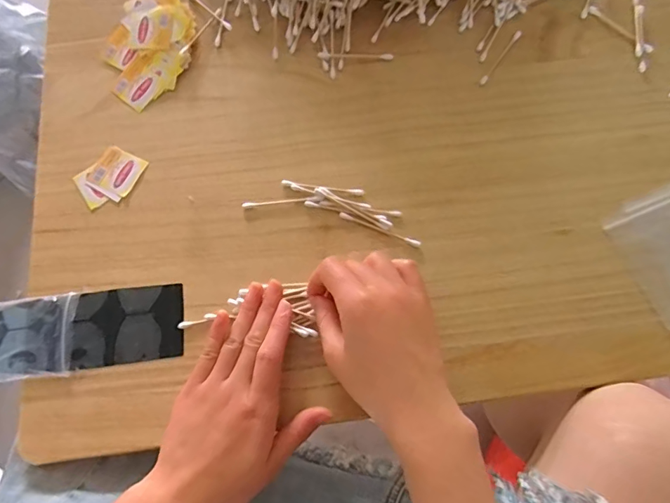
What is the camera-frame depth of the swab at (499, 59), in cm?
43.0
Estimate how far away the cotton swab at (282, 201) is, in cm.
39.5
